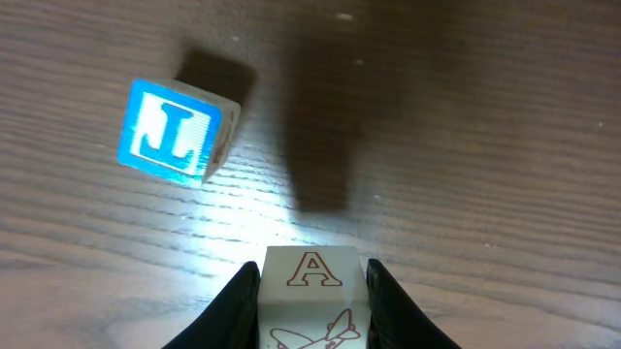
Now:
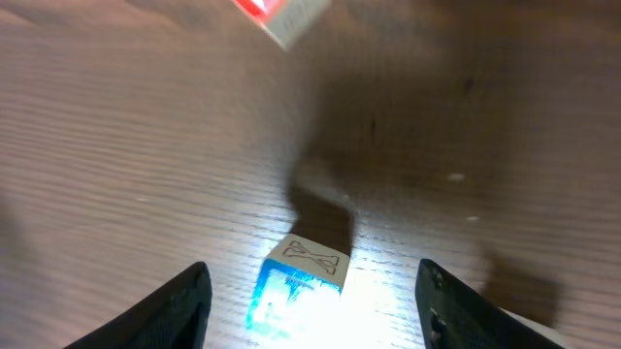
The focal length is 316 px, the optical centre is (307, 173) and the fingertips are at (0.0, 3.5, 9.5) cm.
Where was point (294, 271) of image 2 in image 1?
[170, 92]
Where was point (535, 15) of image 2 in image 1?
out of view
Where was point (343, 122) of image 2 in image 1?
out of view
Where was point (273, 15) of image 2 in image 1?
out of view
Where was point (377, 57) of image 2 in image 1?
out of view
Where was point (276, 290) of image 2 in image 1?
[151, 116]
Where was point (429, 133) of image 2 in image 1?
out of view
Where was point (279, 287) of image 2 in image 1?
[155, 112]
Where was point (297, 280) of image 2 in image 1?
[174, 104]
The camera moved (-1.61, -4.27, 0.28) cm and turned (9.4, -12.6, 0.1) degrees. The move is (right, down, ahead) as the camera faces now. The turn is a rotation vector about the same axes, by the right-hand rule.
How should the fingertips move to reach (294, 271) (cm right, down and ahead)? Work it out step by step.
Same point in image 1: (170, 92)
Lens distortion: small
Without the rotation = (170, 92) rotated by (-9.4, 12.6, -0.1) degrees = (249, 149)
Disparity in y = 149 - 271 = -122 px
Pixels from centre = 149 - 173 = -24 px
Depth = (focal length * move down - pixels from centre * move ahead) / disparity = (316 * (-4.27) - (-24) * 0.28) / (-122) = (-1349.32 - (-6.72)) / (-122) = -1342.6 / (-122) = 11.0 cm
Right of the camera = (x - centre x) * depth / focal length = (294 - 307) * 11.0 / 316 = -0.5 cm
Down from the camera = (y - centre y) * depth / focal length = (271 - 173) * 11.0 / 316 = 3.4 cm
Offset = (right, down, depth) - fingertips = (-0.5, 3.4, 11.0) - (0.0, 3.5, 9.5) = (-0.5, -0.1, 1.5) cm
Between the fingers? maybe
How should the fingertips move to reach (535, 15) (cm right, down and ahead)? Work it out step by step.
Same point in image 1: out of view, so can't triangulate
Depth ≈ 11.2 cm
Right of the camera ≈ 8.2 cm
Down from the camera ≈ -5.7 cm
Offset = (right, down, depth) - fingertips = (8.2, -5.7, 11.2) - (0.0, 3.5, 9.5) = (8.2, -9.2, 1.7) cm
Between the fingers? no
